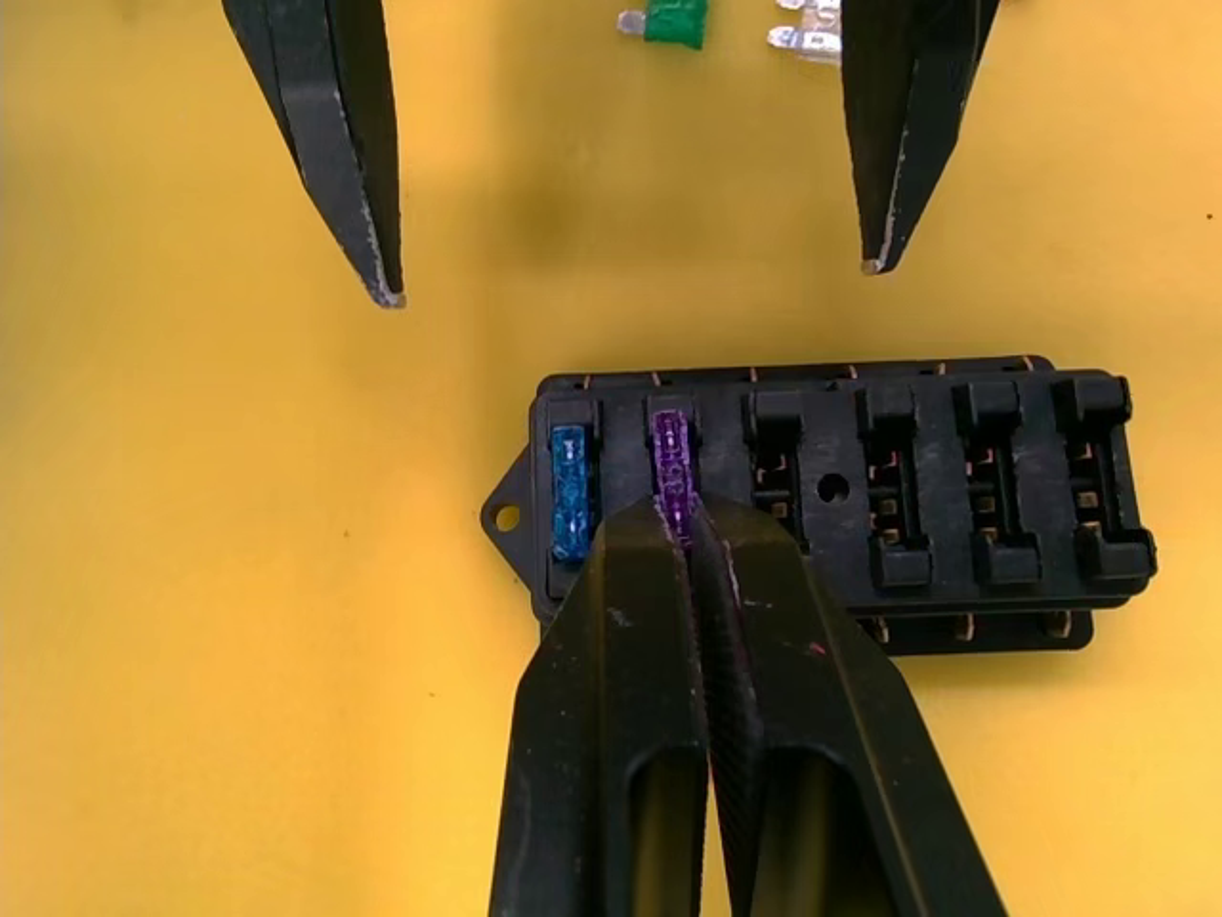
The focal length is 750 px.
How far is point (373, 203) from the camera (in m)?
0.101
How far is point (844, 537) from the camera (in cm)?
11.2
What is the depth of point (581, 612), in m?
0.072
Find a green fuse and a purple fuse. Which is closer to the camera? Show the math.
Green fuse: at (673, 25), depth ≈ 15.0 cm
Purple fuse: at (669, 459), depth ≈ 11.0 cm
Comparison: 11.0 < 15.0
Closer: purple fuse
